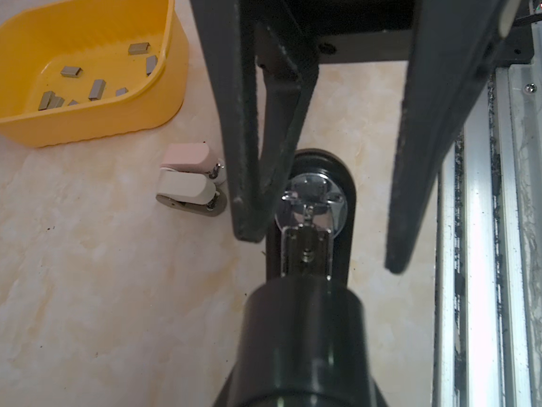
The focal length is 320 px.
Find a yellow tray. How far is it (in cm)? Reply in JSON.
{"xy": [91, 118], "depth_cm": 33.1}
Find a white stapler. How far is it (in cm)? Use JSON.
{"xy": [182, 190], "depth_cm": 28.6}
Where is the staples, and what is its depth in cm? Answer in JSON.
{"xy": [95, 88], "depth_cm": 39.9}
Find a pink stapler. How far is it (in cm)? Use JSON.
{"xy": [187, 156], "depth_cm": 30.0}
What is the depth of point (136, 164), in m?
0.355
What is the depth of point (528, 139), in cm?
28.6
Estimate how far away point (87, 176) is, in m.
0.360
